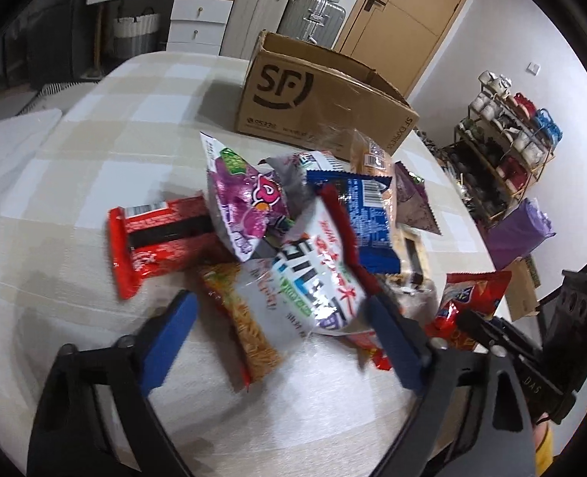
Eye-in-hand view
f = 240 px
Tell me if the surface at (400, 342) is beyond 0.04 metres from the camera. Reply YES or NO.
YES
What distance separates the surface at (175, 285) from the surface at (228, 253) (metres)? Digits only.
0.046
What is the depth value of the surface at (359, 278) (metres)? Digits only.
0.126
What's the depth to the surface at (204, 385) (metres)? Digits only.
0.122
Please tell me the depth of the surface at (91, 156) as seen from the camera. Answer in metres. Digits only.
0.172
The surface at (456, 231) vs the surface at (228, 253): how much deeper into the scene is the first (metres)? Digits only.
0.176
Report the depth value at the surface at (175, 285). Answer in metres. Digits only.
0.150
